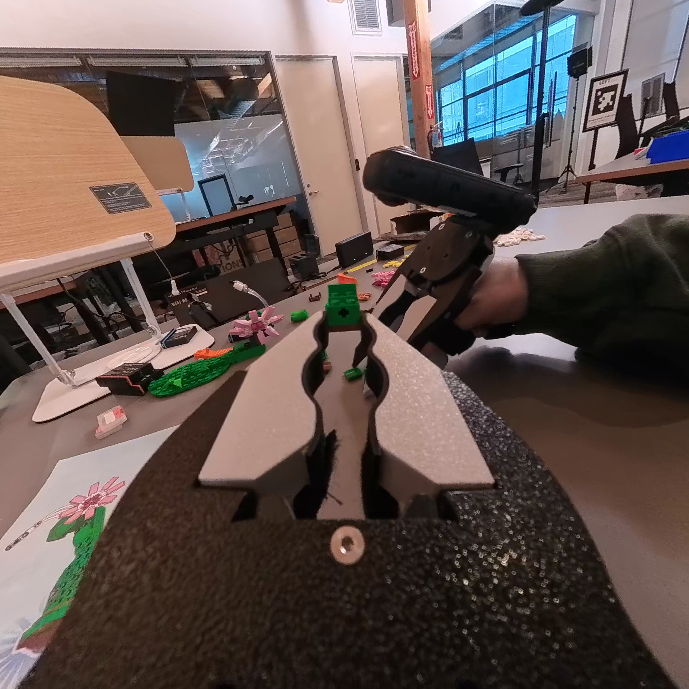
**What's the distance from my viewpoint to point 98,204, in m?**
~0.4 m

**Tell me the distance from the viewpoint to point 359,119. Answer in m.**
~4.2 m

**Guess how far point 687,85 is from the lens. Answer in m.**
~4.0 m

